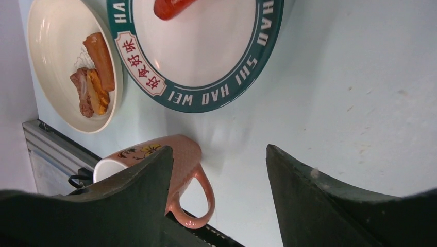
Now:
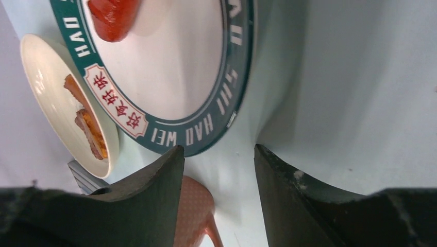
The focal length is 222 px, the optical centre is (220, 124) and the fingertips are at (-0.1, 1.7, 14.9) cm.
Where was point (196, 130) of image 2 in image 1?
[212, 95]
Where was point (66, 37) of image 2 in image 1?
[109, 4]
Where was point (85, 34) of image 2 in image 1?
[128, 6]
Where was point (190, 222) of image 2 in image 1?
[182, 170]
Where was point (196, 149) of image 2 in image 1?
[208, 108]
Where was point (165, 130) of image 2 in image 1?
[182, 93]
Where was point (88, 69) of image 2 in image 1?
[120, 33]
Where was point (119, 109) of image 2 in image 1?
[141, 71]
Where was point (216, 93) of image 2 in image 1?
[235, 71]
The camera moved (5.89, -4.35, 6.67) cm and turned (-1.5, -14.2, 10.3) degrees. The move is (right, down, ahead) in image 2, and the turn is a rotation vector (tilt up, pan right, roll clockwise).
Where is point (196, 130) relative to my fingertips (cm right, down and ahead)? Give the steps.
Same point in image 1: (212, 95)
Lens distortion: small
Without the rotation = (212, 95) rotated by (1.5, 14.2, -10.3) degrees = (262, 85)
Parallax in x = 262 - 196 = 66 px
Pixels from centre = 262 - 220 = 42 px
Depth = (focal length * move right - pixels from centre * move ahead) / parallax = (222 * 5.89 - 42 * 6.67) / 66 = (1307.58 - 280.14) / 66 = 1027.44 / 66 = 15.6 cm
Right of the camera = (x - centre x) * depth / focal length = (196 - 220) * 15.6 / 222 = -1.7 cm
Down from the camera = (y - centre y) * depth / focal length = (130 - 124) * 15.6 / 222 = 0.4 cm
From the fingertips = (right, down, depth) - fingertips = (-1.7, 0.4, 15.6) - (-0.1, 1.7, 14.9) = (-1.6, -1.3, 0.7) cm
Is that point where the fingertips would close? maybe
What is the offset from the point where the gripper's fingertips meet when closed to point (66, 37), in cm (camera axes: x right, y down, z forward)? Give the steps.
Same point in image 1: (109, 4)
Lens distortion: small
Without the rotation = (109, 4) rotated by (1.5, 14.2, -10.3) degrees = (152, 24)
Parallax in x = 152 - 66 = 86 px
Pixels from centre = 152 - 220 = -68 px
Depth = (focal length * move right - pixels from centre * move ahead) / parallax = (222 * 5.89 - (-68) * 6.67) / 86 = (1307.58 - (-453.56)) / 86 = 1761.14 / 86 = 20.5 cm
Right of the camera ~ -14.4 cm
Down from the camera ~ -8.1 cm
From the fingertips = (right, down, depth) - fingertips = (-14.4, -8.1, 20.5) - (-0.1, 1.7, 14.9) = (-14.3, -9.8, 5.6) cm
Is that point where the fingertips would close? no
